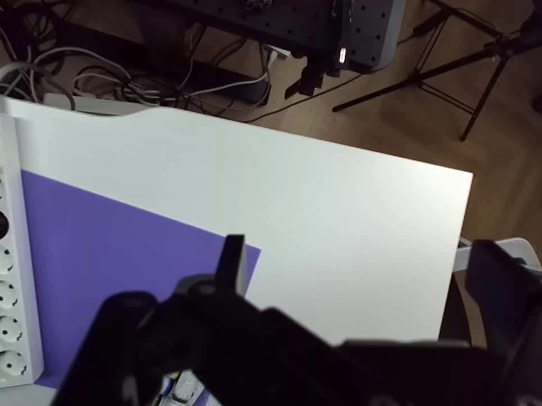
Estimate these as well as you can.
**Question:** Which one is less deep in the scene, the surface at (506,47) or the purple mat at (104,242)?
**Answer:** purple mat at (104,242)

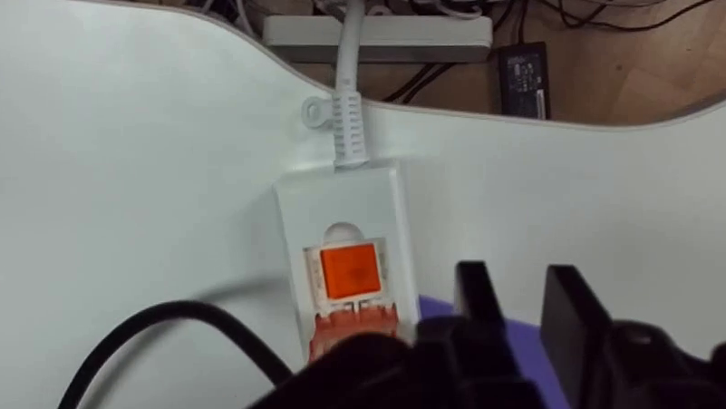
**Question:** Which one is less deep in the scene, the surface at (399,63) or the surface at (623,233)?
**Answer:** surface at (623,233)

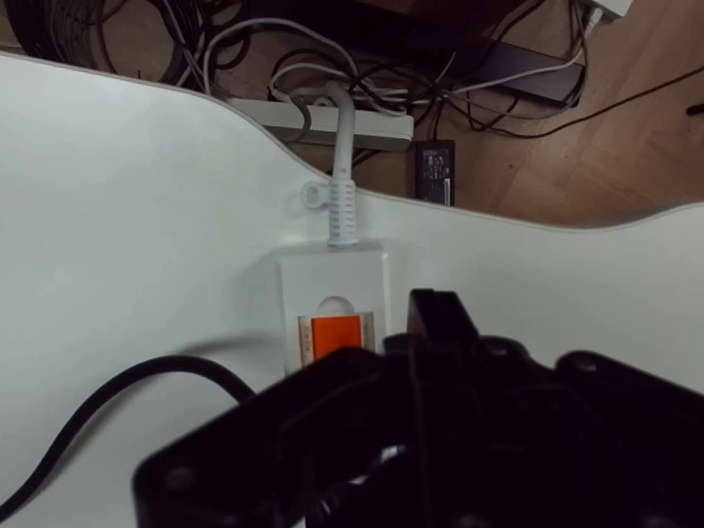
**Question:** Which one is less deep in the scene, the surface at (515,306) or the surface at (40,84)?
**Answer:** surface at (40,84)

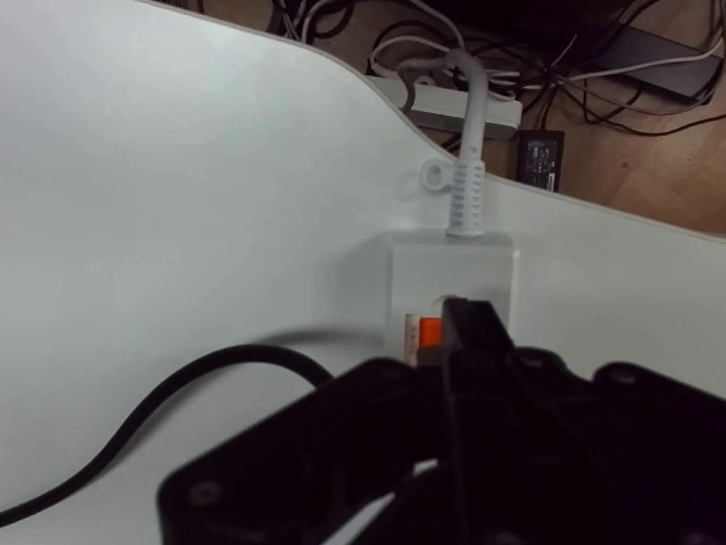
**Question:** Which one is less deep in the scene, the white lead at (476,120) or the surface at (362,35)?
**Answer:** white lead at (476,120)

